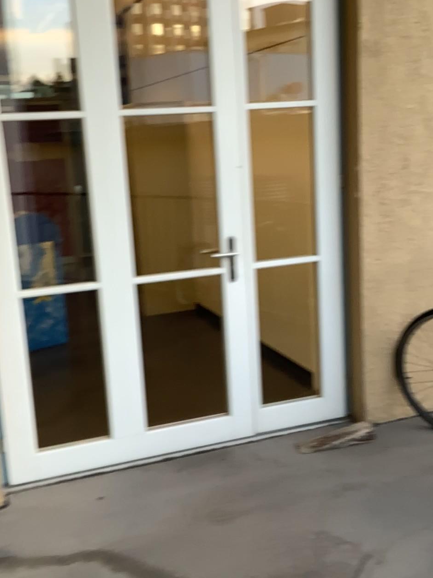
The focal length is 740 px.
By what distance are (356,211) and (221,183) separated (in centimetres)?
72

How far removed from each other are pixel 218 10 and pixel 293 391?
7.47 feet

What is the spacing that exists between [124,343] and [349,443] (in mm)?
1232

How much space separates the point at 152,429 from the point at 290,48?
250cm

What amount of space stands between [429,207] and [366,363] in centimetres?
88

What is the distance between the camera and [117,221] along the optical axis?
3.44 meters

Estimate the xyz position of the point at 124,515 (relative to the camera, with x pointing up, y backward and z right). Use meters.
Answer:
(-0.96, -3.17, -0.39)

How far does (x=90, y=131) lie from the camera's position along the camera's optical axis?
10.7 feet

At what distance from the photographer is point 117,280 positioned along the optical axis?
138 inches

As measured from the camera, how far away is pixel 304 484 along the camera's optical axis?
3339 millimetres

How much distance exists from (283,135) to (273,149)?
4.8 inches

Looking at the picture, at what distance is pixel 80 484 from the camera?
3489mm

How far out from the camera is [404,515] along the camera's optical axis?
302 cm

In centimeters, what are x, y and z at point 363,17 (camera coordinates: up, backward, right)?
(131, -355, 71)

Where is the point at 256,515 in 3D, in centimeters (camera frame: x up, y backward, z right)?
(-94, -310, 16)

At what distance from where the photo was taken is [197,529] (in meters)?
3.02

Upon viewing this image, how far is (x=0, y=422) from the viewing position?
337cm

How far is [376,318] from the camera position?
12.7 feet
